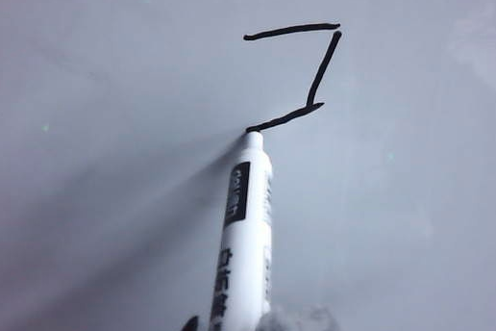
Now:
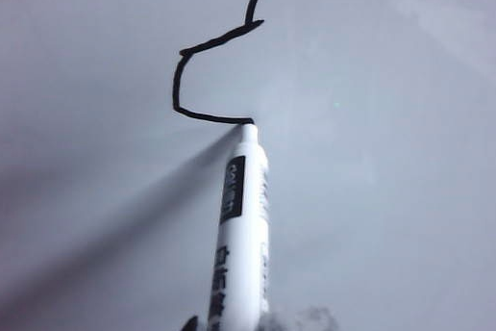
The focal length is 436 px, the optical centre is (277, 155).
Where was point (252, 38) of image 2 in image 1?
[312, 118]
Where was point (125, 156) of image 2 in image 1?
[193, 220]
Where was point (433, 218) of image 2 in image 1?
[493, 294]
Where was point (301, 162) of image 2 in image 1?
[356, 231]
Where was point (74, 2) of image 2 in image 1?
[159, 87]
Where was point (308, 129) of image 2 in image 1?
[363, 200]
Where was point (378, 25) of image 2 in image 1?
[433, 108]
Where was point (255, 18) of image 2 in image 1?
[316, 101]
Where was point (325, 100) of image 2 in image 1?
[381, 174]
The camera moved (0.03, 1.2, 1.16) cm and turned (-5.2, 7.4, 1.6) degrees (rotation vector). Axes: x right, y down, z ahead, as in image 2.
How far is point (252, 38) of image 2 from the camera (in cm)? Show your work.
Same point in image 1: (312, 118)
Lens distortion: small
With the camera's turn undone = (312, 118) rotated by (5.2, -7.4, -1.6) degrees = (254, 78)
Shift in y = 78 - 38 = 40 px
Pixels from centre = 78 - 155 = -77 px
Depth = (focal length · move down - pixels from centre · move ahead) / shift = (436 · 1.2 - (-77) · 1.16) / 40 = (523.2 - (-89.32)) / 40 = 612.52 / 40 = 15.3 cm
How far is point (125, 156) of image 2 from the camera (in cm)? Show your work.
Same point in image 1: (193, 220)
Lens distortion: small
With the camera's turn undone = (193, 220) rotated by (5.2, -7.4, -1.6) degrees = (135, 185)
Shift in y = 185 - 156 = 29 px
Pixels from centre = 185 - 155 = 30 px
Depth = (focal length · move down - pixels from centre · move ahead) / shift = (436 · 1.2 - 30 · 1.16) / 29 = (523.2 - 34.8) / 29 = 488.4 / 29 = 16.8 cm
